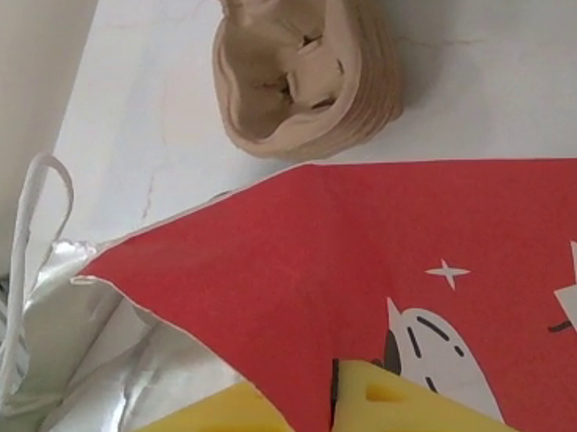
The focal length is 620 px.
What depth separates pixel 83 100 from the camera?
26.99 inches

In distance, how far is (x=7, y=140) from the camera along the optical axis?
0.763 meters

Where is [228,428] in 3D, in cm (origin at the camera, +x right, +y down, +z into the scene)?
(-0.7, 2.5, 7.4)

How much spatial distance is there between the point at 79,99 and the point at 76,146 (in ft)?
0.175

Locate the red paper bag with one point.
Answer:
(530,266)

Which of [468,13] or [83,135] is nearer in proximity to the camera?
[468,13]

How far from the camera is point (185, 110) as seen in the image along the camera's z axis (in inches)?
22.19

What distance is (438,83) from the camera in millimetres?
390

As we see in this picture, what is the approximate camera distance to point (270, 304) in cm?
9.0

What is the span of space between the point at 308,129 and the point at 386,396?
27.7 cm

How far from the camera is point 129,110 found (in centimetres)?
62.5

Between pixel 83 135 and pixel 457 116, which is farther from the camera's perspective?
pixel 83 135

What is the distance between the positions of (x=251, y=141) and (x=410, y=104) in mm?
111

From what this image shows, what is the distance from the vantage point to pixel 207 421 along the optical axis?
7.5 cm

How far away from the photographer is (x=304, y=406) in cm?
7.6

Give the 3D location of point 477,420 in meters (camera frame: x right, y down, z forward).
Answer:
(0.022, 0.024, 0.073)

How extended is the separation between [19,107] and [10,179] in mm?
93

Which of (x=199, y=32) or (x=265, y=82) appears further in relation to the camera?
(x=199, y=32)
